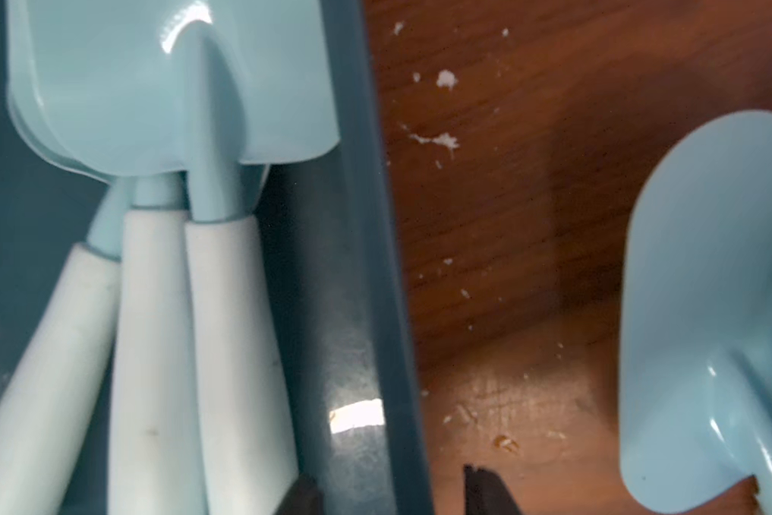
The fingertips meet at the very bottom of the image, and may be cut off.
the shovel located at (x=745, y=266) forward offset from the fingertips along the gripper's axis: 1.9in
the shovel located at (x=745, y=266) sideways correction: Right by 3.6in
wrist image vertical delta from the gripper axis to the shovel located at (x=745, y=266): Up by 0.7in
